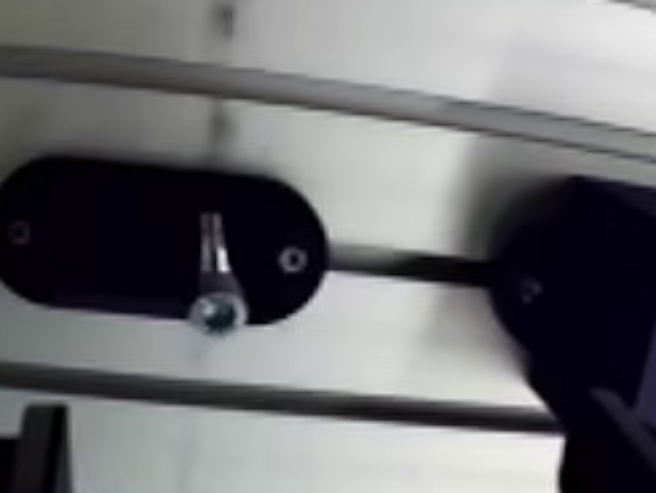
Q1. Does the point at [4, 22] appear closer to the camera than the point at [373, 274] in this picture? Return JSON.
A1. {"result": true}

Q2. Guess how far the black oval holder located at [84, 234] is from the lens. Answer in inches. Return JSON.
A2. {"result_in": 11.5}

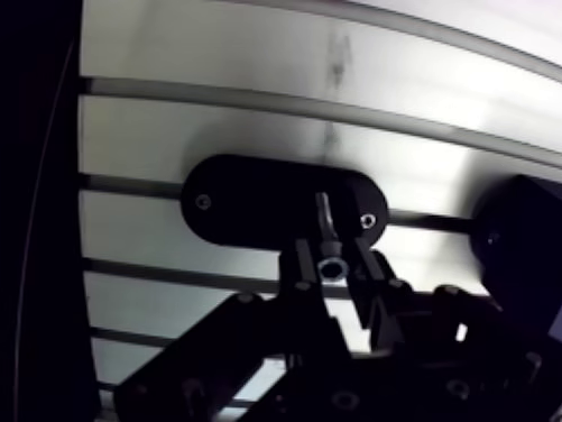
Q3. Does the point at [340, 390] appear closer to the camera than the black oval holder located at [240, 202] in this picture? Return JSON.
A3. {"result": true}

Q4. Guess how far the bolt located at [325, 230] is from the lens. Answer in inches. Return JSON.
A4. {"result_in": 7.2}

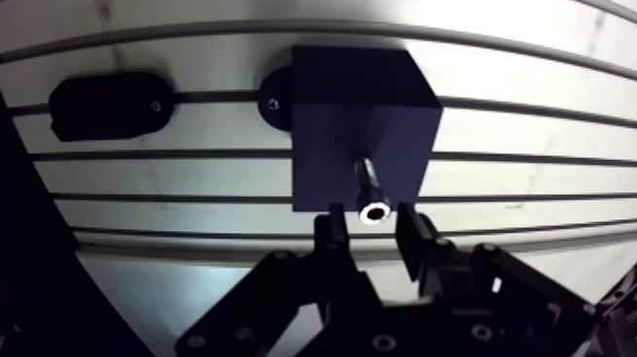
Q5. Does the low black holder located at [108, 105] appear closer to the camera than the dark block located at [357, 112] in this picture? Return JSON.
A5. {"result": false}

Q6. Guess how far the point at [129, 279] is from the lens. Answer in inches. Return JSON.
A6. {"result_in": 14.8}

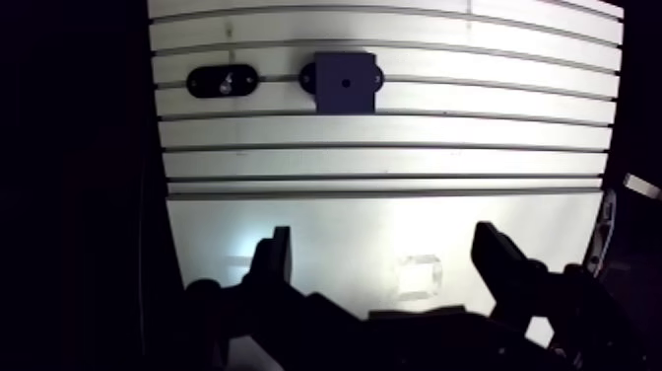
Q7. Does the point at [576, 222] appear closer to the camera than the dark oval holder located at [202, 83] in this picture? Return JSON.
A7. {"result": false}

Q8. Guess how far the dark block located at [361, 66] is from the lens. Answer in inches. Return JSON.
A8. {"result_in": 17.5}

